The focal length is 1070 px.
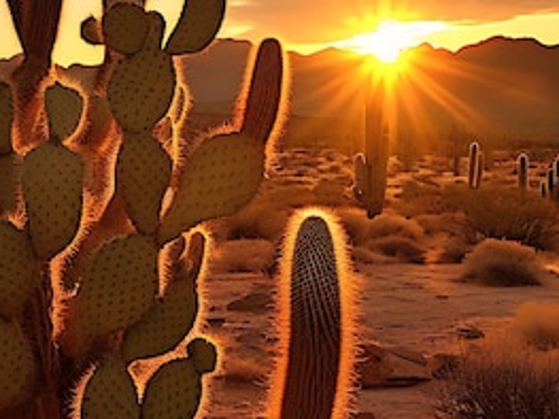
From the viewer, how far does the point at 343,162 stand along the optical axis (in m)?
52.3

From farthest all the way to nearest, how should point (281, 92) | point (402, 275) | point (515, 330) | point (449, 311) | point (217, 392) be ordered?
point (402, 275) > point (449, 311) > point (515, 330) > point (217, 392) > point (281, 92)

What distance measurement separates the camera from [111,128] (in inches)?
205

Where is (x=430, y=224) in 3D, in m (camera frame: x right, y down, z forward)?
(3.29, 0.33, 23.85)

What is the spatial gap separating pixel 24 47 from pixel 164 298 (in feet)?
5.10

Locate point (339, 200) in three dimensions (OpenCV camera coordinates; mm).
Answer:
(1593, -230, 29227)

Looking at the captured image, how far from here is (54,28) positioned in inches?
204

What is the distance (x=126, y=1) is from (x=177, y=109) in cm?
112

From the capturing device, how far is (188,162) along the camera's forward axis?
4241 mm

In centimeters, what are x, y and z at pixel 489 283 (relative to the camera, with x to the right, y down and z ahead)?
(318, 113, 1655)

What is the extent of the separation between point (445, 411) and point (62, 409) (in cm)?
465

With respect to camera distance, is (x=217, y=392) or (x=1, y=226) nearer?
(x=1, y=226)

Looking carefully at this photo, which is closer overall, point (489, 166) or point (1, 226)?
point (1, 226)

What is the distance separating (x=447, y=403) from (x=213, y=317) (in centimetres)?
508

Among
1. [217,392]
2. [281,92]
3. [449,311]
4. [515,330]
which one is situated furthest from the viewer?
[449,311]

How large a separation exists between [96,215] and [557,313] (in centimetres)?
786

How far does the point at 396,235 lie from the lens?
21.4m

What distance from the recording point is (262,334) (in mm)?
12421

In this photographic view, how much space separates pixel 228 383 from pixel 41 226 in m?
6.41

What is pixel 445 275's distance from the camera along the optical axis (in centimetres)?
1761

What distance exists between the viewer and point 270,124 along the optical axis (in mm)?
4455

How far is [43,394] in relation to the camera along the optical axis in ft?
15.0
